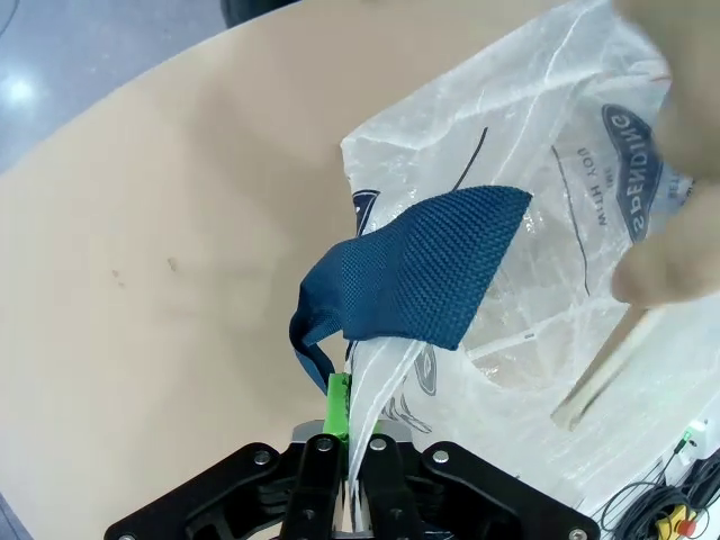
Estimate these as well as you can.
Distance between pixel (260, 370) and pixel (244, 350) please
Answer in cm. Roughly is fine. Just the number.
2
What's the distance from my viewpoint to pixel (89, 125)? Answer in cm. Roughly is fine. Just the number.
33
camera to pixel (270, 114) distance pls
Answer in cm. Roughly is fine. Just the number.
35
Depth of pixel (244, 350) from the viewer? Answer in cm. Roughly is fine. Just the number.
35
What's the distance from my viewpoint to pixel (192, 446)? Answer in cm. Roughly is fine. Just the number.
34
